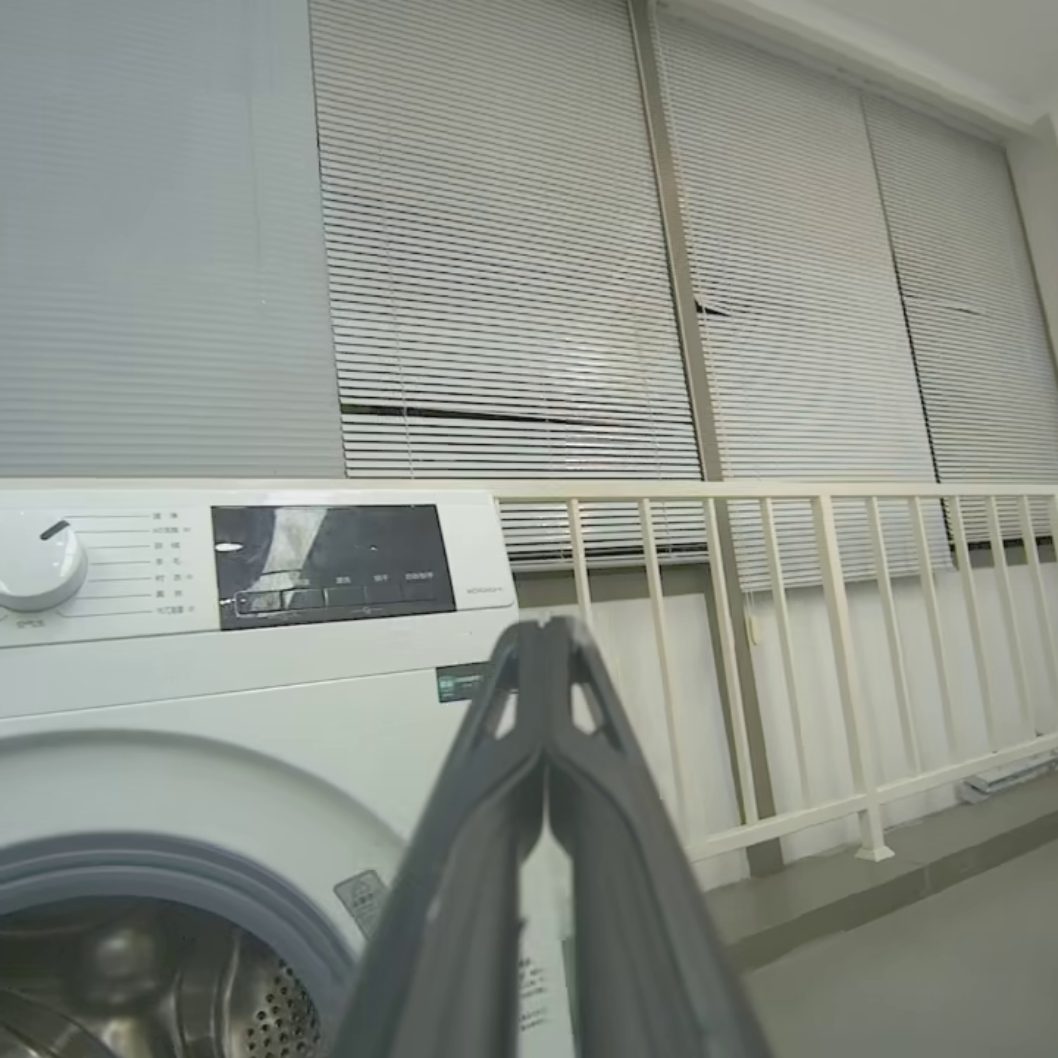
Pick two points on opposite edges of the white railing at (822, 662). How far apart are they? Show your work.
True size ≈ 78.7 cm
Edge pixels: (822, 484), (822, 823)
Apparent size = 823 - 484 = 339 px
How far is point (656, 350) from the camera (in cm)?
169.6
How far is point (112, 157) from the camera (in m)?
1.242
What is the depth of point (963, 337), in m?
2.238
